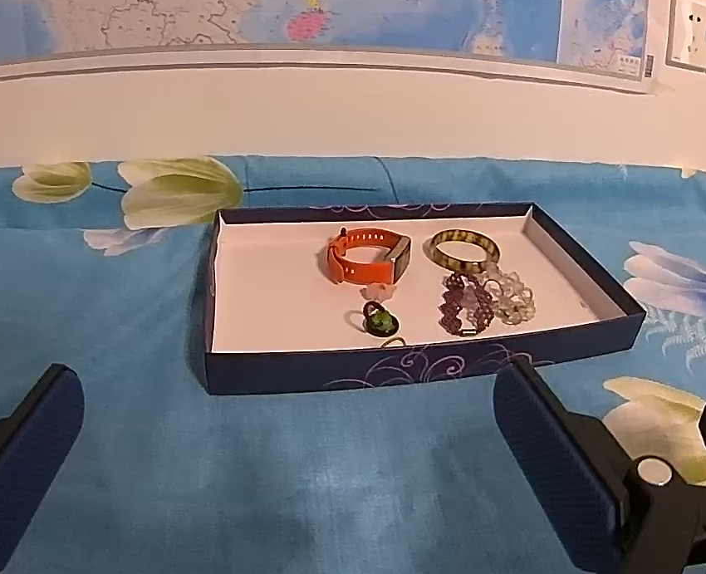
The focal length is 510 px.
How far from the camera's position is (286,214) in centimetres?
42.8

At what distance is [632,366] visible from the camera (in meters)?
0.32

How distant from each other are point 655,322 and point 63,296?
46.2cm

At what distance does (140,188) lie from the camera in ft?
1.52

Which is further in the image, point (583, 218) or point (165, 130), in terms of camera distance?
point (583, 218)

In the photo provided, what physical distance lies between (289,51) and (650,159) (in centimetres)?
48.4

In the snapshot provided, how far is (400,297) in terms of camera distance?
37.9cm

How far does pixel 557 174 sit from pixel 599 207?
69 millimetres

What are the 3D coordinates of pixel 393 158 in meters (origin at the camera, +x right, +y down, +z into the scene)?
(0.043, -0.132, 0.516)

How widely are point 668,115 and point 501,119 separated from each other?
0.861 ft

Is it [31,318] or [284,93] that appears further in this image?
[284,93]

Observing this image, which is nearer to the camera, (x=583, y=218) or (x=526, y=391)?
(x=526, y=391)

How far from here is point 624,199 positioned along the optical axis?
565mm

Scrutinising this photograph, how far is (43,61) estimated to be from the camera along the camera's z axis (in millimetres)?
400

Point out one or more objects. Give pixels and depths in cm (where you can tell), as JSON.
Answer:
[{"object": "orange wristband", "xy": [365, 257]}, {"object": "clear bead bracelet", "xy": [512, 296]}, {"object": "green-brown bangle", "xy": [464, 248]}, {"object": "green pendant", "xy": [379, 321], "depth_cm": 33.8}, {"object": "purple bead bracelet", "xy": [464, 305]}, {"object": "dark blue tray", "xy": [417, 371], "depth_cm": 29.8}]

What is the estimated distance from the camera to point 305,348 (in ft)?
1.05

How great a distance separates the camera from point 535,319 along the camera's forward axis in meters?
0.37

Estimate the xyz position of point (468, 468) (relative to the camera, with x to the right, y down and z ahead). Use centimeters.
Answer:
(6.1, 9.5, 25.2)
